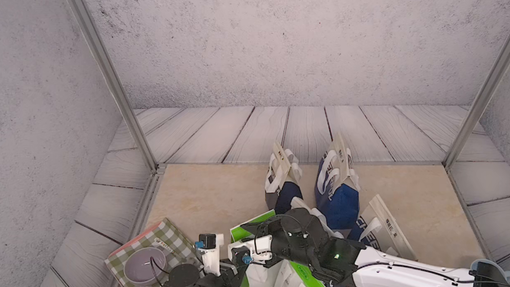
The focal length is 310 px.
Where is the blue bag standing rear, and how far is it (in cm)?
(338, 187), 93.8 cm
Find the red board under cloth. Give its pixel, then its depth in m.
(162, 221), 1.053 m
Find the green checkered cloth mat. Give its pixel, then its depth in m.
(162, 236), 1.023 m
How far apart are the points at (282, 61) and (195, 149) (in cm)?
48.8
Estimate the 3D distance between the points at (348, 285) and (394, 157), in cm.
83.5
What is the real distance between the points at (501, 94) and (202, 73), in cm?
93.9
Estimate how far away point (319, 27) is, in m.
0.89
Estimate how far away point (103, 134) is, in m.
0.95
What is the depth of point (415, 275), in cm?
49.2
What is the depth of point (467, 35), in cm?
90.0
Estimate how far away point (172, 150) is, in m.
1.22
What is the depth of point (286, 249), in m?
0.63
